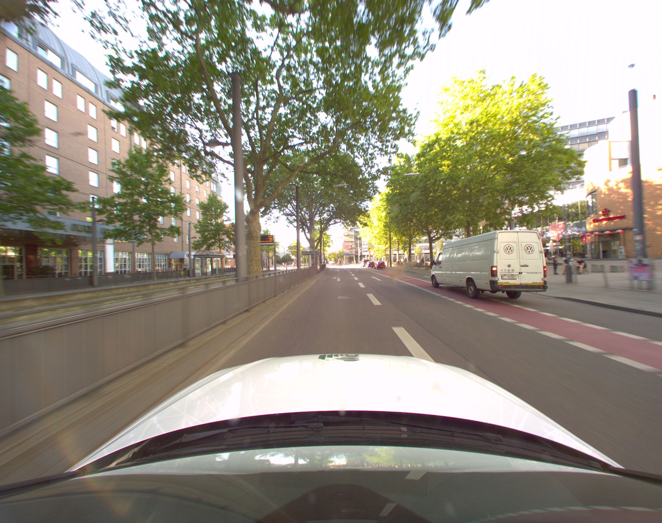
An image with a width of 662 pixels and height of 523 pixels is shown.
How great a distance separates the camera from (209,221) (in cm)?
3368

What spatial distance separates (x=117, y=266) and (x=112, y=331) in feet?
133

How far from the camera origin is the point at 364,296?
10629 mm

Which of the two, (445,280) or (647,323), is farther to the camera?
(445,280)

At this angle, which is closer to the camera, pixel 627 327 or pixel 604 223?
pixel 627 327

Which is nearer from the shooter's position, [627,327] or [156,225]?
[627,327]

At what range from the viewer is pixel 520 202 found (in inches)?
885

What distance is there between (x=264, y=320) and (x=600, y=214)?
151 ft

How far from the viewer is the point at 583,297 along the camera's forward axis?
30.7 feet

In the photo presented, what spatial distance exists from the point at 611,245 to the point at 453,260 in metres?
39.7

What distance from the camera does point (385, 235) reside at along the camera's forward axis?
59.5m

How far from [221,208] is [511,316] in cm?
3508

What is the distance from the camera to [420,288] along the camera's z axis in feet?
45.0

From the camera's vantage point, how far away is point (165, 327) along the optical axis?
3490 mm

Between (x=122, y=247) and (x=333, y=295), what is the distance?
37.0 meters

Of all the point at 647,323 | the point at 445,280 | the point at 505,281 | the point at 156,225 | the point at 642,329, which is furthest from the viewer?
the point at 156,225

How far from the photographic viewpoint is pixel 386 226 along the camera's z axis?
156ft

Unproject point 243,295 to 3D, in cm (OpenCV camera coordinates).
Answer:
(-236, 90, 637)

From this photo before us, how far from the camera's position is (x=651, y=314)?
696 centimetres

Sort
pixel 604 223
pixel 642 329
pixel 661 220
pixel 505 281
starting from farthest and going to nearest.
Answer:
pixel 604 223 > pixel 661 220 > pixel 505 281 > pixel 642 329

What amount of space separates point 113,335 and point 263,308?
492 cm

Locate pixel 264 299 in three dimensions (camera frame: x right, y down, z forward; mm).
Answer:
(-2325, 1291, 8137)

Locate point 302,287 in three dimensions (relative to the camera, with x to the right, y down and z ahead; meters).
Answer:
(-1.91, 1.55, 14.11)
